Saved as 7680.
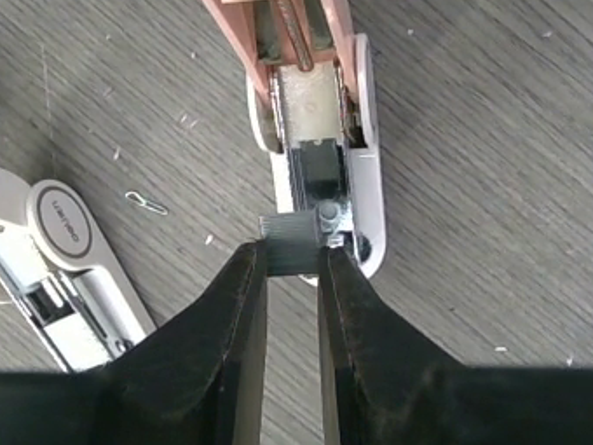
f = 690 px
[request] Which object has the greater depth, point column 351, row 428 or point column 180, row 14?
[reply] point column 180, row 14
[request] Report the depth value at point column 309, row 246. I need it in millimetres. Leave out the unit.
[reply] 151
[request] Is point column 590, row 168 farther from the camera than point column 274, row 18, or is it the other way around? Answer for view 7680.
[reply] point column 590, row 168
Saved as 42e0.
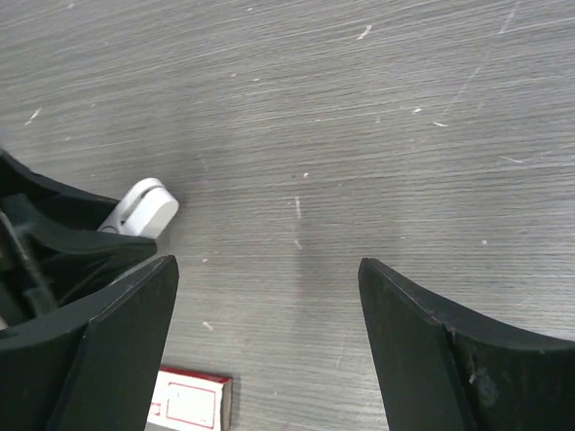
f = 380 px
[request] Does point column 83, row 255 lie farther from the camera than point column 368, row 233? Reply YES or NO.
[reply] NO.
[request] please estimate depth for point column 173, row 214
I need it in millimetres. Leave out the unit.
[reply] 284
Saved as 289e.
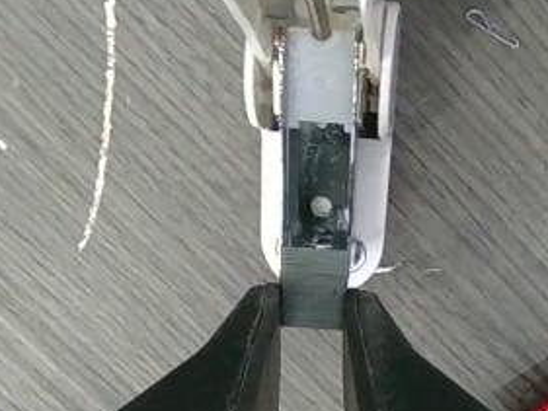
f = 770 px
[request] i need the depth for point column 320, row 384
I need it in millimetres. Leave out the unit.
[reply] 192
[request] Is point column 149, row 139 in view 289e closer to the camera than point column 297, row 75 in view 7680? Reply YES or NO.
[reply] NO.
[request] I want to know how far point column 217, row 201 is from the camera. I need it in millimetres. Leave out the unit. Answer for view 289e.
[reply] 179
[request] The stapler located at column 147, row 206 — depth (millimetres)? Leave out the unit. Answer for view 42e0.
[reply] 271
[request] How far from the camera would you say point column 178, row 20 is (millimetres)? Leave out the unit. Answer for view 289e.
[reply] 165
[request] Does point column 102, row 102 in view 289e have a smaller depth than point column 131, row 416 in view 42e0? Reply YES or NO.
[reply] NO.
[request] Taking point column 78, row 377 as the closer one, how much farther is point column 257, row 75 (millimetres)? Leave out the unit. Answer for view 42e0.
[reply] 231
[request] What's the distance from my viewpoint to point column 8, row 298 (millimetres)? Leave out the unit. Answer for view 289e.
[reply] 201
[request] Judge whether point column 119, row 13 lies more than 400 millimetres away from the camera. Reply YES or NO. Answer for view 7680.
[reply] NO.
